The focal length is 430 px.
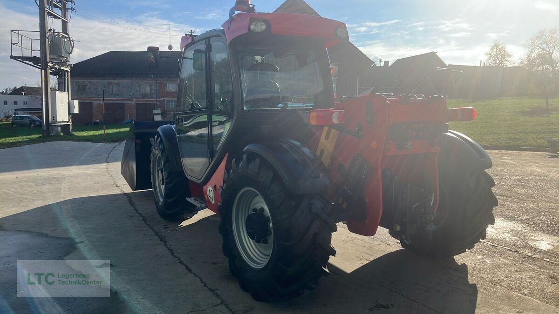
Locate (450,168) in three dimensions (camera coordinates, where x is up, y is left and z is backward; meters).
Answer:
(-0.10, -1.57, -3.93)

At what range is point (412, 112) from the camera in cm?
327

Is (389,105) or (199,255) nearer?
(389,105)

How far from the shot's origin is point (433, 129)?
344 centimetres

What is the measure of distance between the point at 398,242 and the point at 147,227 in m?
3.21

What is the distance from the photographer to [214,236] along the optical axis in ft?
17.3

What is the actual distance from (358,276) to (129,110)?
47571mm

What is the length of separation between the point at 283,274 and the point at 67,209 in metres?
4.71

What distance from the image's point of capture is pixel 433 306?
3.41m

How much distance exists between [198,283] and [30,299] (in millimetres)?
1338

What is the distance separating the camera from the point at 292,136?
392cm

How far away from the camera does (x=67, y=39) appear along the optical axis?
849 inches

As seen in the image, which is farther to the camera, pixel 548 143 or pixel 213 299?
pixel 548 143

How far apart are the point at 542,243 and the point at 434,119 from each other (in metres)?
2.76

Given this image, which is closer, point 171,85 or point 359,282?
point 359,282

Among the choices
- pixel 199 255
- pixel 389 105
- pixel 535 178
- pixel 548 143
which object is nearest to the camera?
pixel 389 105

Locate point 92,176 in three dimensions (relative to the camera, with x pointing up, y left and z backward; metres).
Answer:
(-0.45, 4.27, -9.80)

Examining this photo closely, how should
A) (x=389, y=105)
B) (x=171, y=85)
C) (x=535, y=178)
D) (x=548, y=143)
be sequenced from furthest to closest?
(x=171, y=85) → (x=548, y=143) → (x=535, y=178) → (x=389, y=105)

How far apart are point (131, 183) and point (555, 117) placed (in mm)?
29304

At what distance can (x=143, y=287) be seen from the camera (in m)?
3.74

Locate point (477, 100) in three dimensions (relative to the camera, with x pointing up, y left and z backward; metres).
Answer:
(6.80, -23.71, -51.16)

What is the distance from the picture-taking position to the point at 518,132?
21812mm

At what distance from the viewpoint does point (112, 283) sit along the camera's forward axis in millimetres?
3803
